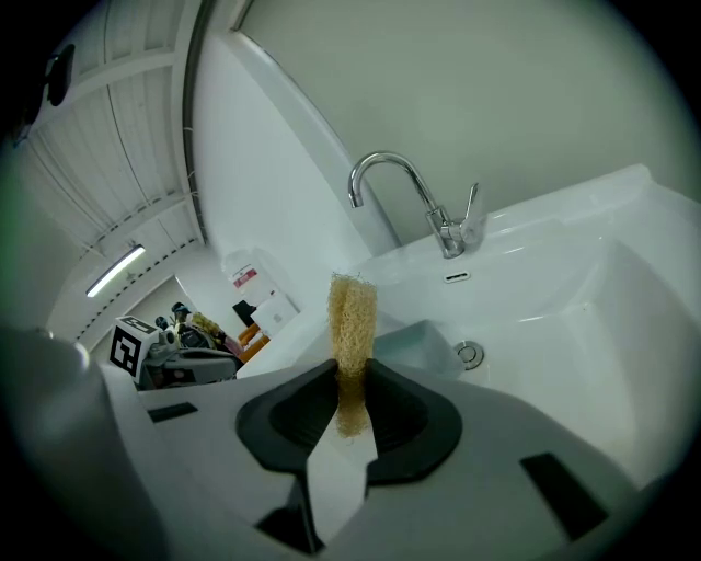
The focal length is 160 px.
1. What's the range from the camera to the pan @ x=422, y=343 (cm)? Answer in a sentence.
The pan @ x=422, y=343 is at a depth of 35.6 cm.
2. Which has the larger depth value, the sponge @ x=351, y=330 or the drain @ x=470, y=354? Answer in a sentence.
Of the sponge @ x=351, y=330 and the drain @ x=470, y=354, the more remote from the camera is the drain.
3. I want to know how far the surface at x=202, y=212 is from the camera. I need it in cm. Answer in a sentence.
From where the picture was taken, the surface at x=202, y=212 is about 218.4 cm away.
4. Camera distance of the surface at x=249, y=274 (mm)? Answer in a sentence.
The distance between the lens and the surface at x=249, y=274 is 1231 mm.
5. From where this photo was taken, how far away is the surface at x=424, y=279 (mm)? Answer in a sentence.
Seen from the camera, the surface at x=424, y=279 lies at a depth of 348 mm.
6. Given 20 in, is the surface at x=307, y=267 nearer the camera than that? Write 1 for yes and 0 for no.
0
